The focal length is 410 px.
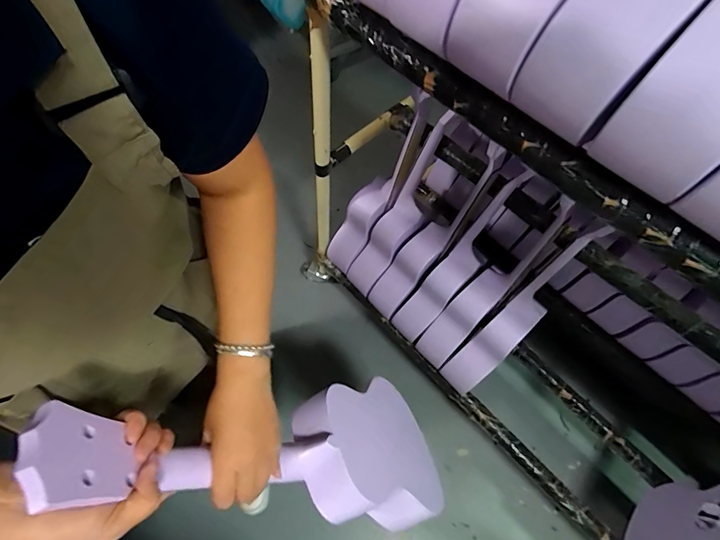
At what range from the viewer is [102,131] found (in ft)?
0.559

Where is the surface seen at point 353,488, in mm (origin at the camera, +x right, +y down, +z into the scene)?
(-9, 254, 493)

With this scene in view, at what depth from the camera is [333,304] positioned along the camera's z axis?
128.2cm

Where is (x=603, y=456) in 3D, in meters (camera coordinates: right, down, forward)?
(0.608, 0.467, 1.108)

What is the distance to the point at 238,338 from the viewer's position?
0.379 metres

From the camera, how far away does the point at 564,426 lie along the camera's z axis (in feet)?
3.805

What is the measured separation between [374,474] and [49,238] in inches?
18.37

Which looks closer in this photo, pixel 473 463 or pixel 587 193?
pixel 587 193

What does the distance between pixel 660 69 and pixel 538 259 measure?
1.689 ft

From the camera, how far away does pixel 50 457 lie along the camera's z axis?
9.75 inches

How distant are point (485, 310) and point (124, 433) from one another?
2.281ft

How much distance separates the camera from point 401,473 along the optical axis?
1.866 ft

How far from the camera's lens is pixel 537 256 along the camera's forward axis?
0.783 metres

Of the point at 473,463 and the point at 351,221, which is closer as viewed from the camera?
the point at 351,221

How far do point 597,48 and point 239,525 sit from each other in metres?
1.133

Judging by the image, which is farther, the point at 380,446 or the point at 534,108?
the point at 380,446

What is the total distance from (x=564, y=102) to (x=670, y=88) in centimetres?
7.0

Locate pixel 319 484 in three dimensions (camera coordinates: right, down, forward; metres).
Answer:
(-0.051, 0.257, 0.506)

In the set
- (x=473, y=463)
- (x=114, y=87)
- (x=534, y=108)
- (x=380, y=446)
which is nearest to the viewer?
(x=114, y=87)

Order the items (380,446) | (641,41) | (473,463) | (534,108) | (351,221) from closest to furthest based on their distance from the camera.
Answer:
(641,41)
(534,108)
(380,446)
(351,221)
(473,463)

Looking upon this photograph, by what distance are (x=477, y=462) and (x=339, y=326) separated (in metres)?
0.516

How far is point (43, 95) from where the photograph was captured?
150 mm

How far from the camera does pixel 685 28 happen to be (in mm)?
275
